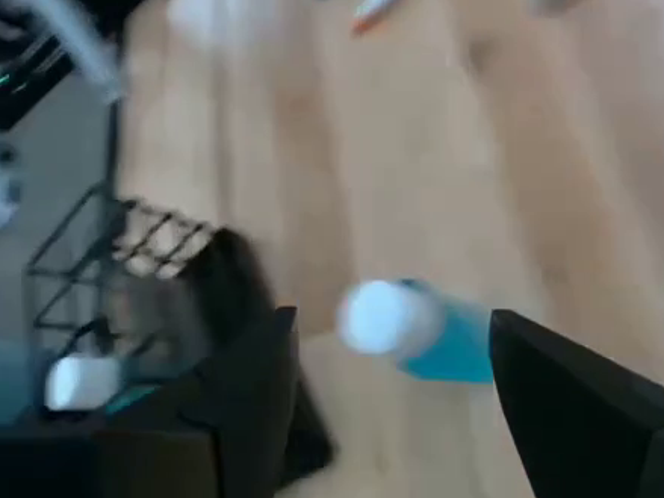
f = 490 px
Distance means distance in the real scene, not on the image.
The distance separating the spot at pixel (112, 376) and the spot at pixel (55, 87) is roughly 52.1 cm.
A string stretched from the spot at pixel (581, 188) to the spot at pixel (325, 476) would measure 18.1 cm.
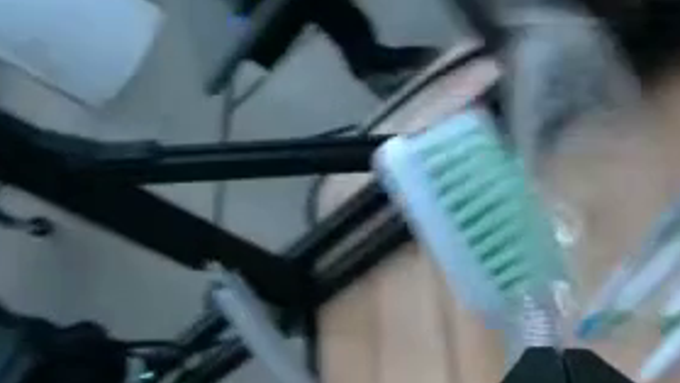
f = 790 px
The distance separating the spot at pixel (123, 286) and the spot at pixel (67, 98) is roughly 177.1 cm.
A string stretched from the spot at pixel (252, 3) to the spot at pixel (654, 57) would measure 56.5 cm.
